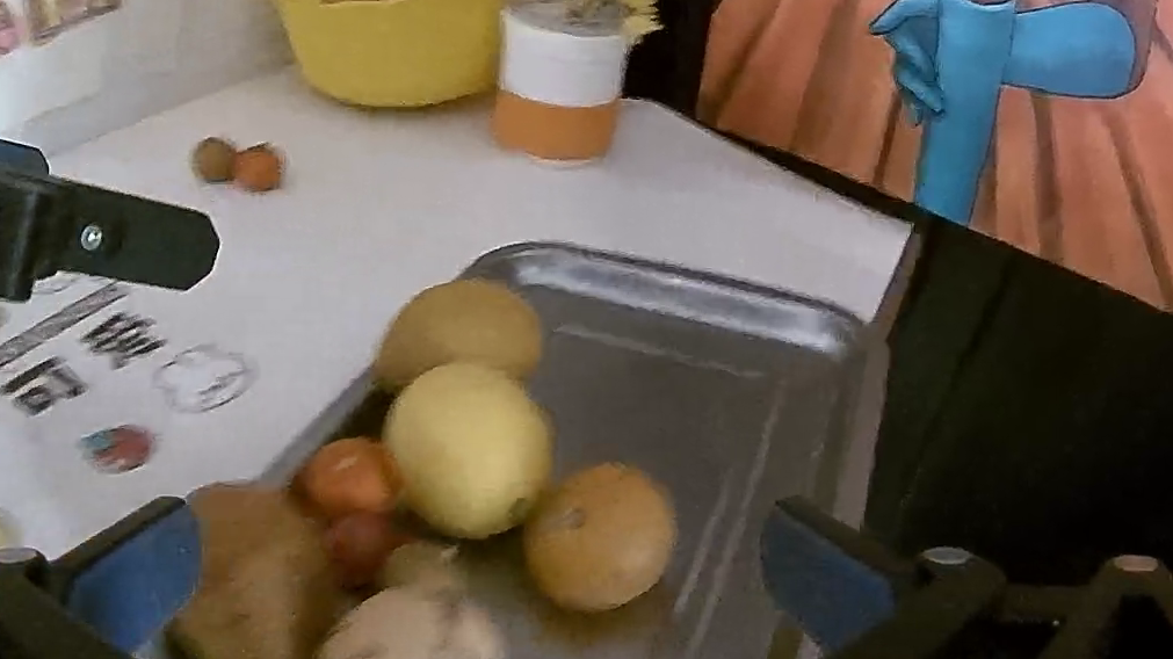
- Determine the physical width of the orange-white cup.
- 7.8 centimeters.
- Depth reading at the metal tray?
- 37.2 centimeters.
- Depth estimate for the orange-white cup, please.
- 52.1 centimeters.
